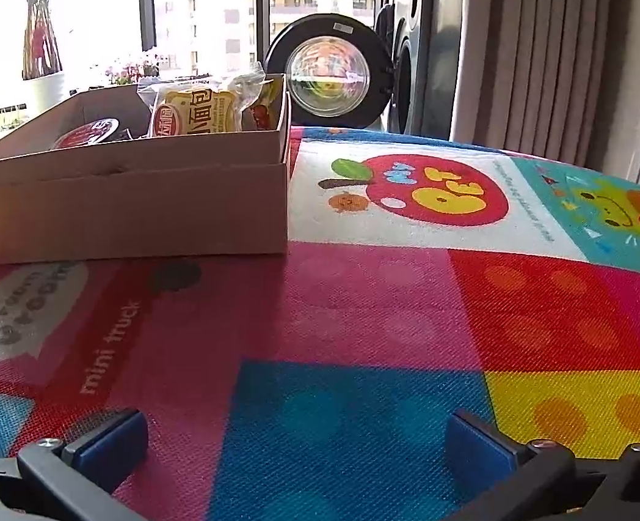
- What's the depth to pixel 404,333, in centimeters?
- 19.7 cm
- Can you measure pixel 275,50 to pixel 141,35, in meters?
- 1.245 m
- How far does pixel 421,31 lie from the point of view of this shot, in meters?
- 1.095 m
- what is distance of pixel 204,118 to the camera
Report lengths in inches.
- 9.5 in
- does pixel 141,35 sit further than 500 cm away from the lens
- No
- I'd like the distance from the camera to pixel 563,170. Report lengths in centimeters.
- 39.7 cm
